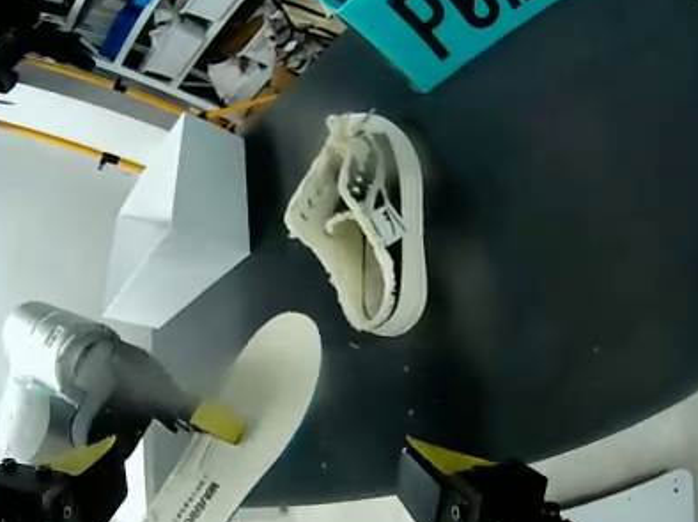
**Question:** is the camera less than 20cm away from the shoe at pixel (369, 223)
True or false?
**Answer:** False

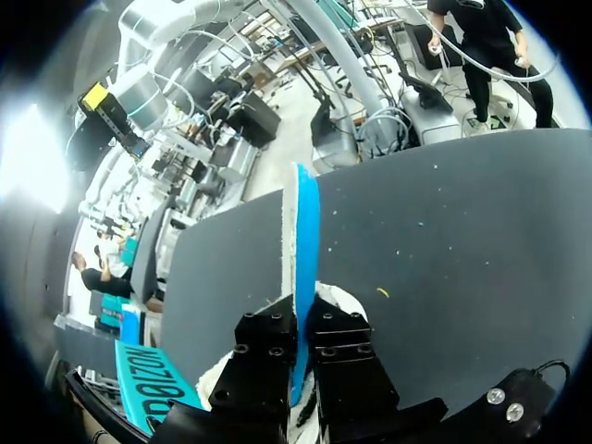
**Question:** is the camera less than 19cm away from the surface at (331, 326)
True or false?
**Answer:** True

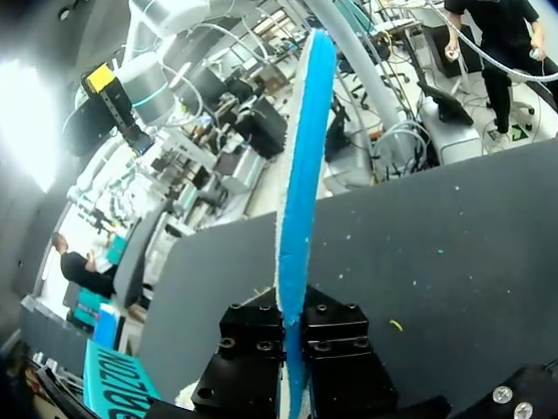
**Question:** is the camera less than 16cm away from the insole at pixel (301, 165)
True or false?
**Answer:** True

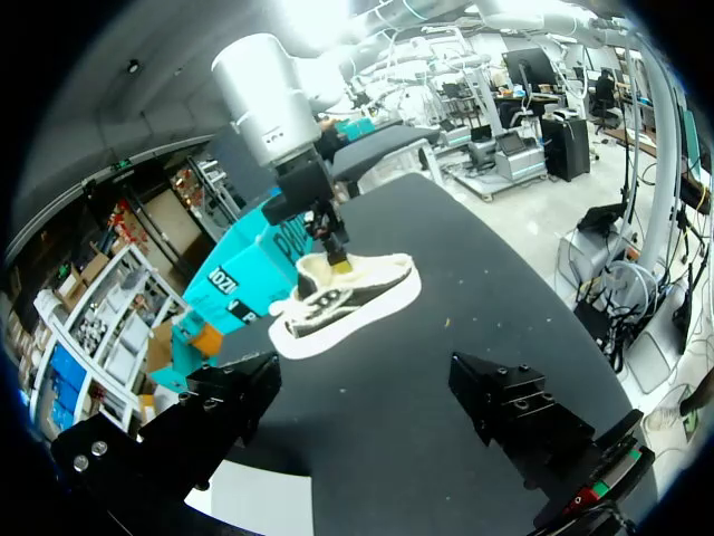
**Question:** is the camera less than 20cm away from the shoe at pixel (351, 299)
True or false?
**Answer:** False

